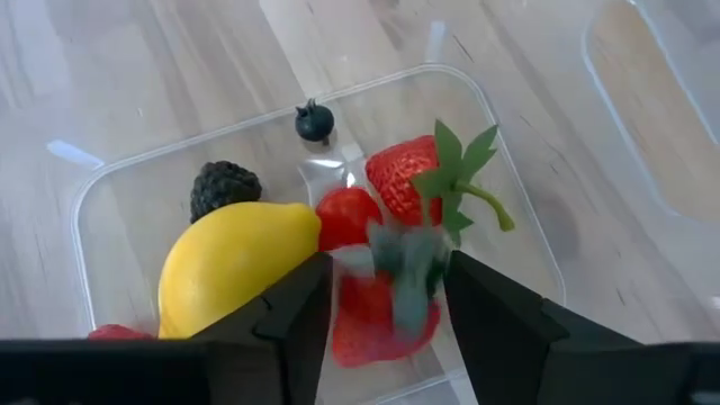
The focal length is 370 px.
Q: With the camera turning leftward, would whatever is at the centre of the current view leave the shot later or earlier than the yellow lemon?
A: Earlier
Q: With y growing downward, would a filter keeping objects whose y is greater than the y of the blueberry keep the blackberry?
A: Yes
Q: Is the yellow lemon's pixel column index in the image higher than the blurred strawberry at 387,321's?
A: No
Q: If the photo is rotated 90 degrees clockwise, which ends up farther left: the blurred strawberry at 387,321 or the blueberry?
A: The blurred strawberry
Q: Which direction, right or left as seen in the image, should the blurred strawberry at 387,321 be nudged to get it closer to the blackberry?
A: Left
